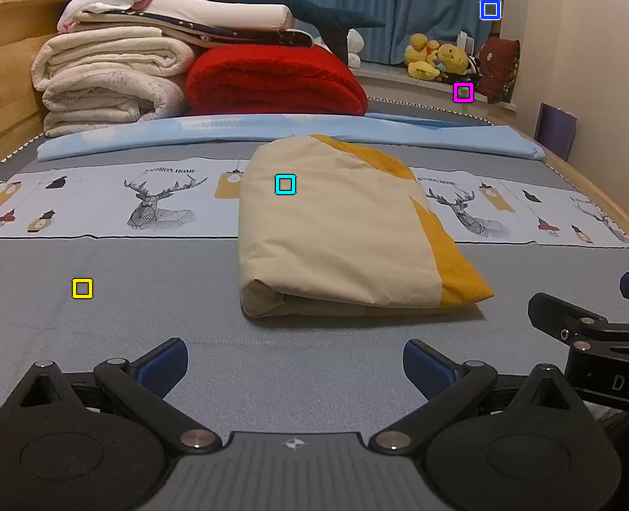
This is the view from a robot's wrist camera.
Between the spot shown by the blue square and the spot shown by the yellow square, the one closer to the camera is the spot shown by the yellow square.
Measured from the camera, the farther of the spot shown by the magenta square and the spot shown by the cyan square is the spot shown by the magenta square.
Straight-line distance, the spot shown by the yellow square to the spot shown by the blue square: 2.600 meters.
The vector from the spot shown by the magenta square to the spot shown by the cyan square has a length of 1.420 meters.
